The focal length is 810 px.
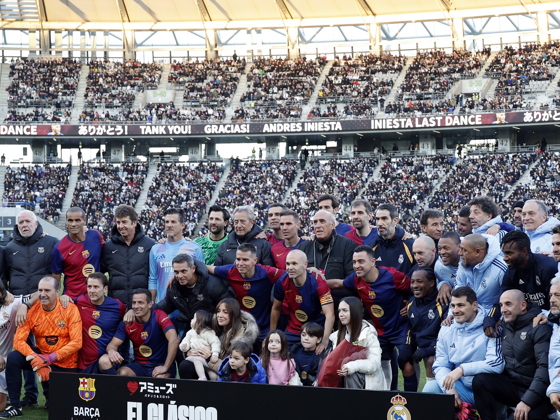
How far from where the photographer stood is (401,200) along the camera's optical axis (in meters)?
45.5

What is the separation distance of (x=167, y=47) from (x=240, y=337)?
1924 inches

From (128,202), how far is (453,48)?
22.3m

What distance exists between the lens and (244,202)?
48.2 meters

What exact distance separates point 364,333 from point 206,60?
4946cm

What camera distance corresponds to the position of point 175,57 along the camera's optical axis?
55.4m

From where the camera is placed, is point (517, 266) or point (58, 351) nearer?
point (517, 266)

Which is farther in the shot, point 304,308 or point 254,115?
point 254,115

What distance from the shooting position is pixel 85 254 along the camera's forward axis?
9313mm

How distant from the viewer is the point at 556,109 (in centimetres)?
4540

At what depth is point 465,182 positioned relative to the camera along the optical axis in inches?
1776

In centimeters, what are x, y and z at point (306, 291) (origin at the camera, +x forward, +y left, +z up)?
(815, -27, -82)

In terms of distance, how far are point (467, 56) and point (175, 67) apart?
19.3 metres

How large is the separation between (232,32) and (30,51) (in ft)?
43.7

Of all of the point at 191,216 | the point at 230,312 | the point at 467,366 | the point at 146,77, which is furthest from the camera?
the point at 146,77

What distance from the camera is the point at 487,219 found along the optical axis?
8.17 metres

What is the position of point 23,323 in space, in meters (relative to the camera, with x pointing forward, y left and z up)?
(8.48, 2.64, -1.18)

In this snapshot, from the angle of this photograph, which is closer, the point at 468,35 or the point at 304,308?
the point at 304,308

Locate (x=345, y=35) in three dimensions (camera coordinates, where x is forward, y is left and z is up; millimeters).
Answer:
(53051, -4249, 11300)

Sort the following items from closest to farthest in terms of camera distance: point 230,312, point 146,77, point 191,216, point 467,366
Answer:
1. point 467,366
2. point 230,312
3. point 191,216
4. point 146,77

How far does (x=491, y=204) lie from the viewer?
8279mm

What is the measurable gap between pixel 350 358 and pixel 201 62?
49.9 m

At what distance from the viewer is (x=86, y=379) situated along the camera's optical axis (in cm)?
734
